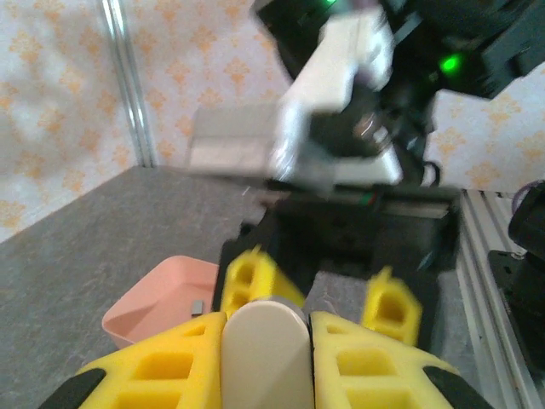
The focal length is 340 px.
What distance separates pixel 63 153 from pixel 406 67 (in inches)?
26.57

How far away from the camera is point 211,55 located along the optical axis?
2.293 ft

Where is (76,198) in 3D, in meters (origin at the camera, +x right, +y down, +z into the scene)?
(-0.399, -0.013, 0.691)

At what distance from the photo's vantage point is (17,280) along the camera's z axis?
1.546 ft

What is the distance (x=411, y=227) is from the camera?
12.4 cm

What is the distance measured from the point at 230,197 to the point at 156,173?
0.233 meters

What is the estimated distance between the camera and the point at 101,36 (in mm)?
708

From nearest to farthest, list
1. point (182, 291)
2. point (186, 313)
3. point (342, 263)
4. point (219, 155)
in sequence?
point (219, 155)
point (342, 263)
point (186, 313)
point (182, 291)

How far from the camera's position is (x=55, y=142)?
638 mm

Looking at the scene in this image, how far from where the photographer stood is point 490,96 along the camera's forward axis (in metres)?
0.182

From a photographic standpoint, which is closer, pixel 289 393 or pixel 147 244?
pixel 289 393

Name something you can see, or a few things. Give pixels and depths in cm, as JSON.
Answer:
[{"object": "tray", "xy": [145, 302], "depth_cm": 40.1}]

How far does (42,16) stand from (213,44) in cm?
30.3

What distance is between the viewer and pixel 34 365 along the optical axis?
0.351 metres

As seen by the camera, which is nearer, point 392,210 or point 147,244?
point 392,210

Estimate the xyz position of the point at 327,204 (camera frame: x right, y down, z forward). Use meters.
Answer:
(0.026, 0.000, 0.146)

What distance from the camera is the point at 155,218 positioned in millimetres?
609

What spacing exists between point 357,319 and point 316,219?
28.5 cm
